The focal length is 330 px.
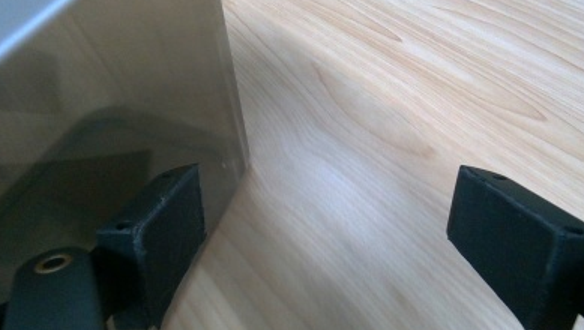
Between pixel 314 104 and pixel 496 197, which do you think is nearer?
pixel 496 197

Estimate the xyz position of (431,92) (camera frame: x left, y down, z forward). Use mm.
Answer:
(-82, -43, 192)

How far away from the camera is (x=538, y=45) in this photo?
0.205 metres

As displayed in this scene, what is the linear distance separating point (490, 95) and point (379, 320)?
142mm

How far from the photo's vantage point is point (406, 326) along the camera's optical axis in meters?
0.127

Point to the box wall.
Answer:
(104, 117)

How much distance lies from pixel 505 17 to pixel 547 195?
0.140m

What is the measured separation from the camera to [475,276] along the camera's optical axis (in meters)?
0.134

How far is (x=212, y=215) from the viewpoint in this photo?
0.154m

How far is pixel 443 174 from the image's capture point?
162 millimetres

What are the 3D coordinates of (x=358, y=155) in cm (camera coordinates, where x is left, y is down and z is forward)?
(-3.5, -0.5, 17.3)

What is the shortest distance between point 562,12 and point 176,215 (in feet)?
0.912

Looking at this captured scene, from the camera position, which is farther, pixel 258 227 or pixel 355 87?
pixel 355 87

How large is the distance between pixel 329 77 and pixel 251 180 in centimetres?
8.6

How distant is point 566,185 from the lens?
0.152m

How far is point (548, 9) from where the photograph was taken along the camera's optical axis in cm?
22.3

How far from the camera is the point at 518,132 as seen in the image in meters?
0.171

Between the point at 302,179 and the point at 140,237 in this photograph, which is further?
the point at 302,179
